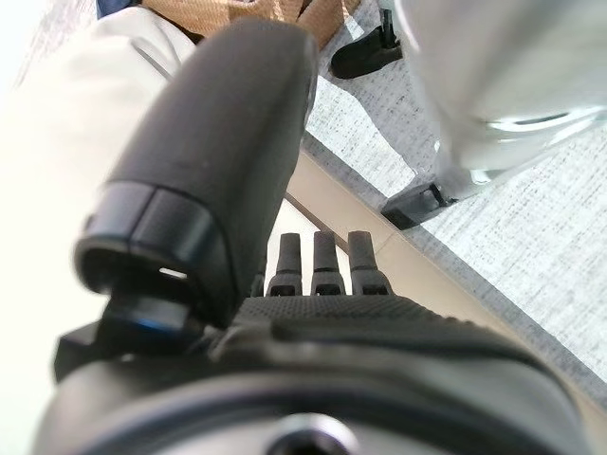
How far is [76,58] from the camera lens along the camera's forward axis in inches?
15.18

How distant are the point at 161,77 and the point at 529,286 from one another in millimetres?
740

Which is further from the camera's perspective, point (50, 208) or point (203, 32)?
point (203, 32)

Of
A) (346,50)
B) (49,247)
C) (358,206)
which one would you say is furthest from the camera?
(346,50)

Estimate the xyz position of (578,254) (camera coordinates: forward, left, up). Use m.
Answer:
(0.518, -0.539, -0.053)

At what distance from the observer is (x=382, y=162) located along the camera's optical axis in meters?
0.64

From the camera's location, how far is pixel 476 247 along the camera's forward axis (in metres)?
0.58

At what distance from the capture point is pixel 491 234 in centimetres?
56.6

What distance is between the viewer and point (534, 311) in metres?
0.55

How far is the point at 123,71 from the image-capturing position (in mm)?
396

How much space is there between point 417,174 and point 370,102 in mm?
189

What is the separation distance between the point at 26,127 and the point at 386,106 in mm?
619

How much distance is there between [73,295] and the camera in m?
0.28

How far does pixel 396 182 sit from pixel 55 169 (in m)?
0.60

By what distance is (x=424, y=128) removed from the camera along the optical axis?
1.971 ft

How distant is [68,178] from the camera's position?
314 millimetres

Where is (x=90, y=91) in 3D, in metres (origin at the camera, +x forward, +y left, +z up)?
(0.367, 0.244, 0.171)

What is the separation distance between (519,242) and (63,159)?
2.436ft

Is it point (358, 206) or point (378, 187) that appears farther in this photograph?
point (378, 187)

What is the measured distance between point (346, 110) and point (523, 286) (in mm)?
508

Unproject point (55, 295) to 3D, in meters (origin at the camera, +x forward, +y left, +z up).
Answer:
(0.286, 0.225, -0.069)

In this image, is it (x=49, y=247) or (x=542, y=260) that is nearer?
(x=49, y=247)

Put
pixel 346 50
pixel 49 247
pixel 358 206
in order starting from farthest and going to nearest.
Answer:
pixel 346 50, pixel 358 206, pixel 49 247
